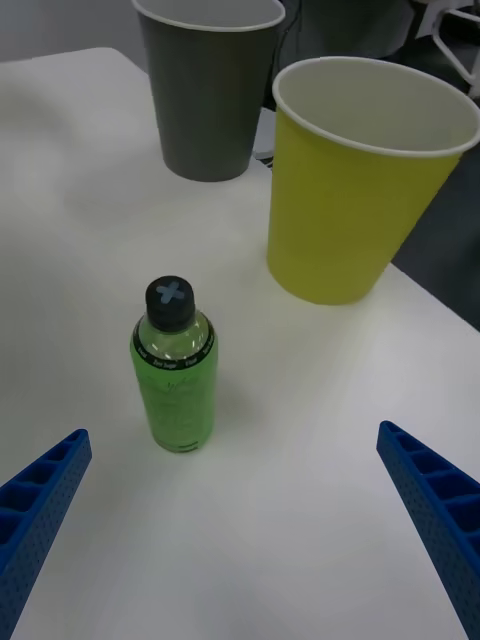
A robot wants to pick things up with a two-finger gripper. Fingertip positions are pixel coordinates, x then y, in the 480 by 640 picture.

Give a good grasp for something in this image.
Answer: [[120, 329], [221, 334]]

